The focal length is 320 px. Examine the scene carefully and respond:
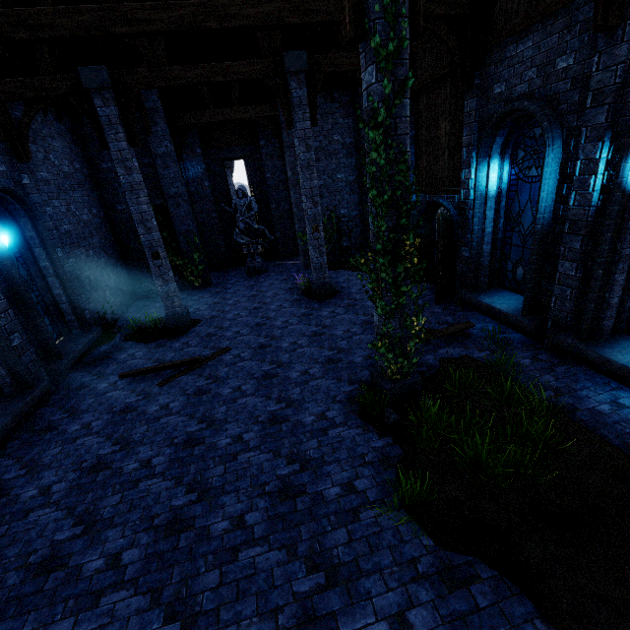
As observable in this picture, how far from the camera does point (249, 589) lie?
3.36 meters

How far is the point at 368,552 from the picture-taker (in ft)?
11.6

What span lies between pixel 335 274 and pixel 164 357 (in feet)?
25.7

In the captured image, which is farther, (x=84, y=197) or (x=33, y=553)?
(x=84, y=197)

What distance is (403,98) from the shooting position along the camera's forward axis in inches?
152

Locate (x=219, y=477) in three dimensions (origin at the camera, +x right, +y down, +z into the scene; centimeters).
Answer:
(-144, 244, 472)

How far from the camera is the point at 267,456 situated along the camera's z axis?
498 cm

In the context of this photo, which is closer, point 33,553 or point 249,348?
point 33,553

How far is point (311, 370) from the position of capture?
706 centimetres

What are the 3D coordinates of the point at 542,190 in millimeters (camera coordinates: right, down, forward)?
(4199, -2295, 5805)

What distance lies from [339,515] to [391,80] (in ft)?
17.7

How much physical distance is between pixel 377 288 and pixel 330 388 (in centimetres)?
247

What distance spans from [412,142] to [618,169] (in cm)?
653

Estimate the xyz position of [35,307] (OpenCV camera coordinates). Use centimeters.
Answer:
(-646, -17, 730)

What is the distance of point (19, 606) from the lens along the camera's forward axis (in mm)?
3490

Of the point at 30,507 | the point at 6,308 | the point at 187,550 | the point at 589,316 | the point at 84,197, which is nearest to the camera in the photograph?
the point at 187,550

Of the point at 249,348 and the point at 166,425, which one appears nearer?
the point at 166,425

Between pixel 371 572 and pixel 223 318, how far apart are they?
8627 mm

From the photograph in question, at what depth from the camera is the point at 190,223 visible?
13.4 m

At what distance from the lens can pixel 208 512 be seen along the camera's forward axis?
13.9ft

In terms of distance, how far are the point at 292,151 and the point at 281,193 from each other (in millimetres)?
3445

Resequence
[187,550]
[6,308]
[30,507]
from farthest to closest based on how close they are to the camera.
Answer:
1. [6,308]
2. [30,507]
3. [187,550]

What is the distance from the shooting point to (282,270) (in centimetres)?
1570
